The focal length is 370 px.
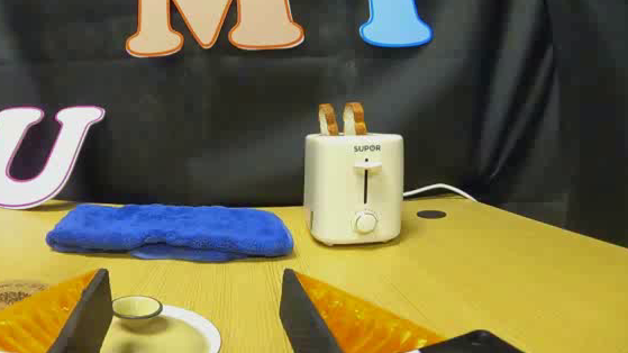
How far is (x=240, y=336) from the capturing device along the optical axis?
0.274m

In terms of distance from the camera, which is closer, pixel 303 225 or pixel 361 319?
pixel 361 319

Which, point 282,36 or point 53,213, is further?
point 282,36

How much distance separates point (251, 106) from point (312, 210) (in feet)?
1.043

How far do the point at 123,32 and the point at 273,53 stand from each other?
0.344 meters

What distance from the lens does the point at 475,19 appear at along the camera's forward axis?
0.711 m

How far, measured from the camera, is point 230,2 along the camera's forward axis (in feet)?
2.184

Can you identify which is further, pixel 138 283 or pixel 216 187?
pixel 216 187

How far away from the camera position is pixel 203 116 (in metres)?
0.716

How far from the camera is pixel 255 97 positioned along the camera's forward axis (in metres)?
0.719

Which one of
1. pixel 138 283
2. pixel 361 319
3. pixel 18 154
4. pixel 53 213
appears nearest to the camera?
pixel 361 319

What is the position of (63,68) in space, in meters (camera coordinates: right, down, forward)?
(-0.562, -0.273, 0.634)

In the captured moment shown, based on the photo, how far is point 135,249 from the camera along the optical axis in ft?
1.382

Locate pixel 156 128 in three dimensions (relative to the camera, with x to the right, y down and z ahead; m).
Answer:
(-0.335, -0.113, 0.708)

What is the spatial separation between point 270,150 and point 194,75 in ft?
0.788

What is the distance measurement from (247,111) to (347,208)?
358 millimetres

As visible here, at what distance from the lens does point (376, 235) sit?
19.71 inches

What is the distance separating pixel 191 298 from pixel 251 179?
1.466 feet

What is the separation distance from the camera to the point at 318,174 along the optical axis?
0.517 metres

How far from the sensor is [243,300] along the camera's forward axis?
0.343 metres

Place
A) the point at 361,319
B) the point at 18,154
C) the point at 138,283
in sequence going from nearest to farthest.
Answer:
the point at 361,319
the point at 138,283
the point at 18,154

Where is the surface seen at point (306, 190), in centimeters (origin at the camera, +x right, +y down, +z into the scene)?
(-1.3, 2.9, 65.2)

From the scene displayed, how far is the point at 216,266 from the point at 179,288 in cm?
7.3
